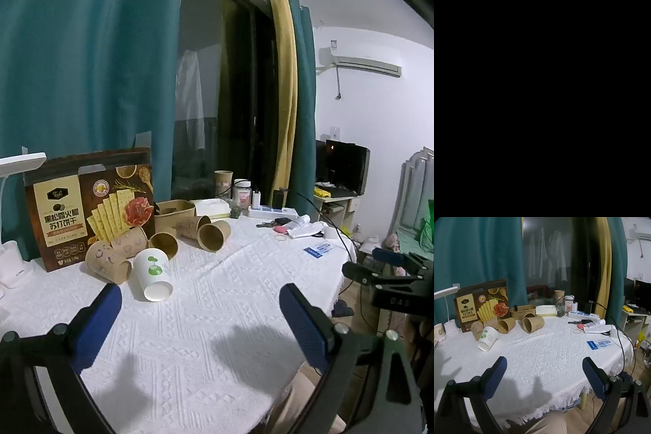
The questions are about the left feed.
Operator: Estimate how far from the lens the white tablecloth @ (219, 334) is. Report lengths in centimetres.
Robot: The depth is 28.5 centimetres.
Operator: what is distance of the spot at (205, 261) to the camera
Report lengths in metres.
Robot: It's about 0.484 metres away.
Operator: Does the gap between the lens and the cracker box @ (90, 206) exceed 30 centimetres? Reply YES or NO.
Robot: YES.
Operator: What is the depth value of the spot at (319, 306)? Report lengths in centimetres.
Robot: 34.3 centimetres, roughly.
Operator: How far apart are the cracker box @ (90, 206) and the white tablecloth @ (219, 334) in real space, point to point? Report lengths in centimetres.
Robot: Just about 39.0 centimetres.
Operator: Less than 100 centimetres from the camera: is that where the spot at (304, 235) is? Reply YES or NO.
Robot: YES.
